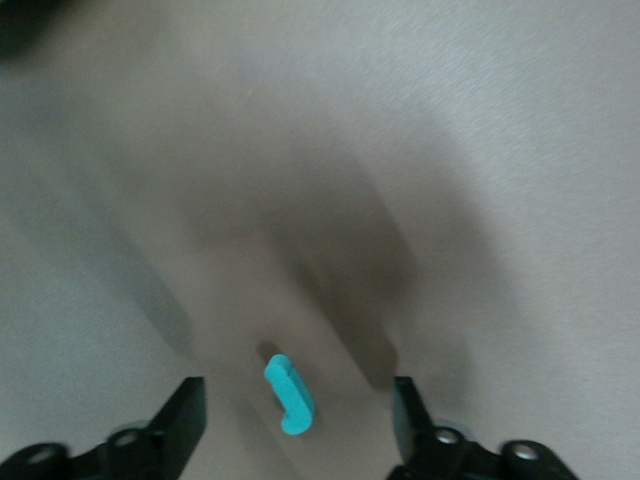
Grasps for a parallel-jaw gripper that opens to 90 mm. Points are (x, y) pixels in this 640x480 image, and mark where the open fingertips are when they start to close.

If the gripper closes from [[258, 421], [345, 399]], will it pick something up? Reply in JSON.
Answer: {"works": true}

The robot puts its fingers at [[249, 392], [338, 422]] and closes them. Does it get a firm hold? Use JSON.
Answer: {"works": true}

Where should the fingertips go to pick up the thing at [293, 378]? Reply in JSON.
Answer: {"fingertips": [[229, 398], [364, 380]]}

